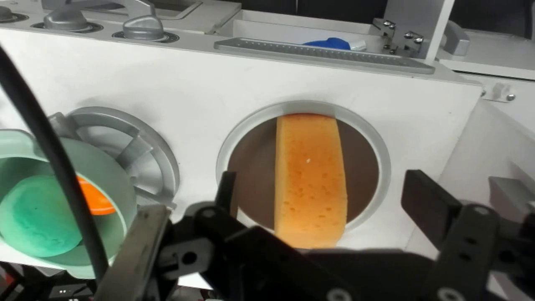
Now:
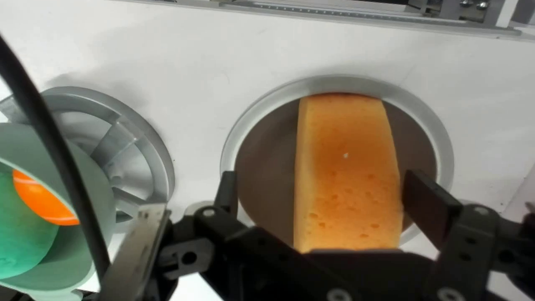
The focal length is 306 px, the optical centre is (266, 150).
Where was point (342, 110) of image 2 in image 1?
[307, 127]
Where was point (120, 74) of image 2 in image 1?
[138, 98]
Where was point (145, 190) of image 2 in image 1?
[156, 187]
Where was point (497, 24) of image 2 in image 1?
[427, 56]
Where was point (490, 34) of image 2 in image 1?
[408, 74]
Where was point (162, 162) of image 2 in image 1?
[170, 165]
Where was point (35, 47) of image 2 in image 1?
[71, 77]
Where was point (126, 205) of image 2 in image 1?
[142, 199]
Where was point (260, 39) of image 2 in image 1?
[246, 75]
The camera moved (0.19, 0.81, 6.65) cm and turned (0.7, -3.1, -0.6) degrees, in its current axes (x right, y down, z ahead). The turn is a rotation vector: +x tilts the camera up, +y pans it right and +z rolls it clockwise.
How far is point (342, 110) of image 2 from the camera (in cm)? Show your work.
In image 1: (307, 127)
Lens distortion: small
With the camera's turn undone = (307, 127) rotated by (-0.7, 3.1, 0.6) degrees = (324, 131)
Disparity in y = 131 - 110 = 21 px
Pixels from centre = 131 - 150 = -19 px
Depth = (focal length * move down - pixels from centre * move ahead) / disparity = (306 * 0.81 - (-19) * 6.65) / 21 = (247.86 - (-126.35)) / 21 = 374.21 / 21 = 17.8 cm
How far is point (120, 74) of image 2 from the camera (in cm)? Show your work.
In image 1: (138, 98)
Lens distortion: small
With the camera's turn undone = (138, 98) rotated by (-0.7, 3.1, 0.6) degrees = (158, 102)
Disparity in x = 158 - 120 = 38 px
Pixels from centre = 158 - 266 = -108 px
Depth = (focal length * move right - pixels from centre * move ahead) / disparity = (306 * 0.19 - (-108) * 6.65) / 38 = (58.14 - (-718.2)) / 38 = 776.34 / 38 = 20.4 cm
